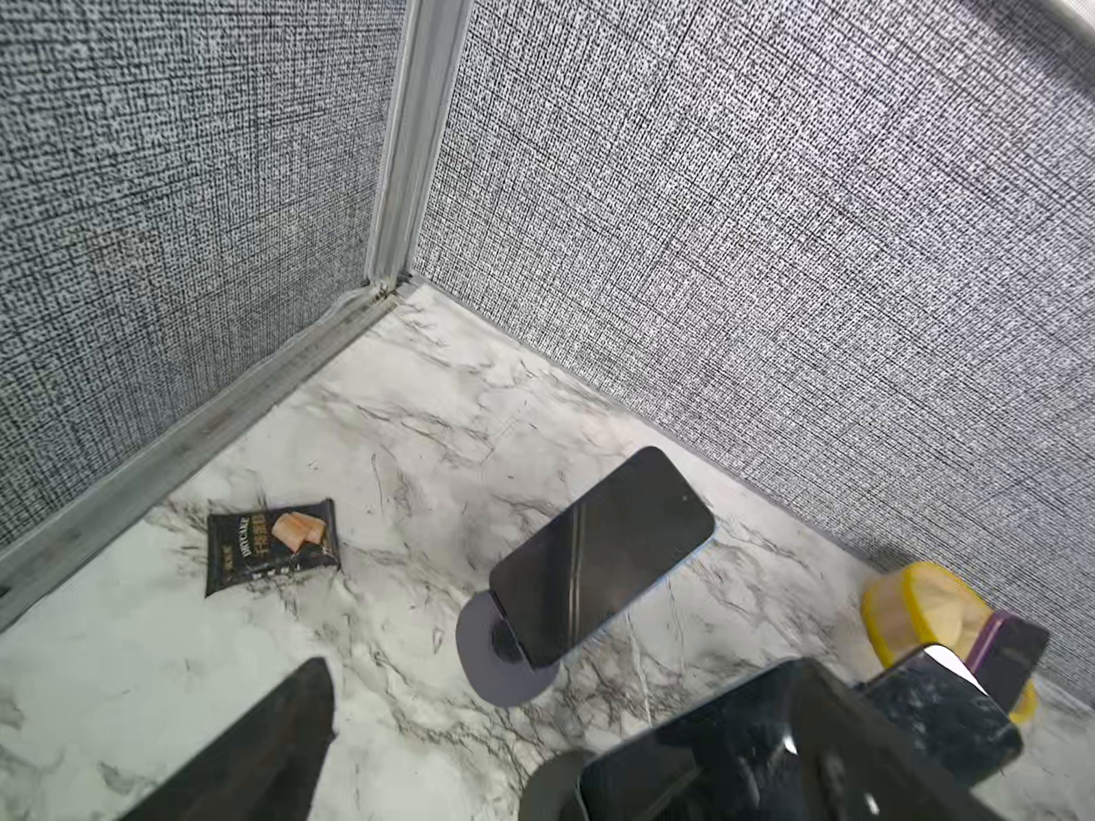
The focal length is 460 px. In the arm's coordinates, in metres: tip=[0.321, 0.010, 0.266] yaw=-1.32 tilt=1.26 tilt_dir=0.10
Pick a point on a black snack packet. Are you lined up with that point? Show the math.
Black snack packet: at (285, 540)
Spot straight below the gripper: (363, 807)
Error right in the image ~ -0.087 m
Error up in the image ~ 0.128 m
Image right, in the arm's axes = (cos(yaw), sin(yaw)) = (cos(-1.32), sin(-1.32)) = (0.248, -0.969)
Image up, in the arm's axes = (-sin(yaw), cos(yaw)) = (0.969, 0.248)
Move = error right * image right + error up * image up = -0.087 * (0.248, -0.969) + 0.128 * (0.969, 0.248) = (0.102, 0.116) m
Target = tip + move = (0.321, 0.010) + (0.102, 0.116) = (0.423, 0.126) m
Length of the move = sqrt(0.102**2 + 0.116**2) = 0.154 m
Lined up (within 0.02 m)? 0.154 >= 0.02, so no
